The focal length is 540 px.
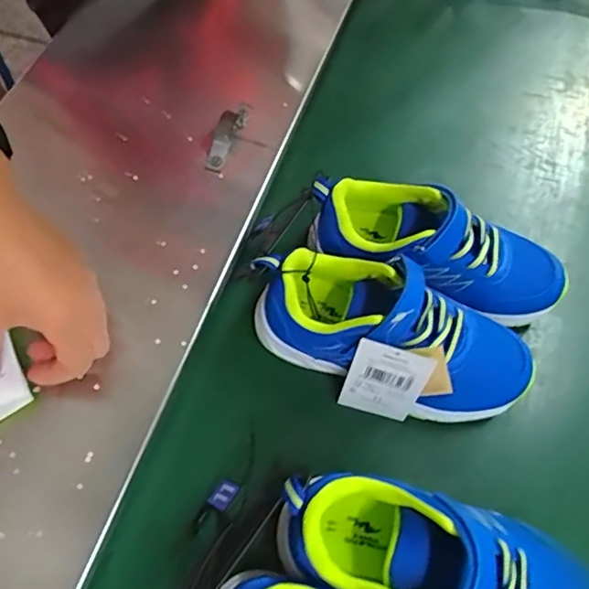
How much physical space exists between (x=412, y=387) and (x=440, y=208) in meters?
0.138

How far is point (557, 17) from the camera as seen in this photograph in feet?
1.929

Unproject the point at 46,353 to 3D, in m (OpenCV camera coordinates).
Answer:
(-0.160, 0.038, 0.352)

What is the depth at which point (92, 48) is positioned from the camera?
26.12 inches

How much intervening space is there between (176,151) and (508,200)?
0.459m

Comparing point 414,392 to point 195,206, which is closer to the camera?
point 414,392

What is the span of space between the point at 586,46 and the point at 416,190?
0.345 m

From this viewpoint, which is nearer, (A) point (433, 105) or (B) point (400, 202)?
(B) point (400, 202)

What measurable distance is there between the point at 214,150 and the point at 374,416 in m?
0.248

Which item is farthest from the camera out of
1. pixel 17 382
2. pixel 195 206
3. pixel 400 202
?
pixel 195 206

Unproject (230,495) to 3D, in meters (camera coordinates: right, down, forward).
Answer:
(-0.040, 0.125, 0.339)

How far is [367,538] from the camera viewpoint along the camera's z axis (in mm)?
336

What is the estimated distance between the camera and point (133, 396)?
2.219ft

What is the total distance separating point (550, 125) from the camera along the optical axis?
1.716 feet

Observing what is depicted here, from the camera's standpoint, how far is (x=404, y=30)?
61.8 centimetres

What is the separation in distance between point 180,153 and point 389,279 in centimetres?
48.2

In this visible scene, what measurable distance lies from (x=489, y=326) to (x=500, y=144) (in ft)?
0.708

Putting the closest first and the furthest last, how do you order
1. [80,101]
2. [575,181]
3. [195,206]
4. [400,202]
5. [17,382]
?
[17,382]
[400,202]
[575,181]
[80,101]
[195,206]

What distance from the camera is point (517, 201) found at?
1.589 feet

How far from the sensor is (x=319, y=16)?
0.564 metres

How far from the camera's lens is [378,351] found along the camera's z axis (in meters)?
0.339

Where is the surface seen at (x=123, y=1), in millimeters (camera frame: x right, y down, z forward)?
(-204, -349, 650)

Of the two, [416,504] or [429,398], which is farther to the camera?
[429,398]
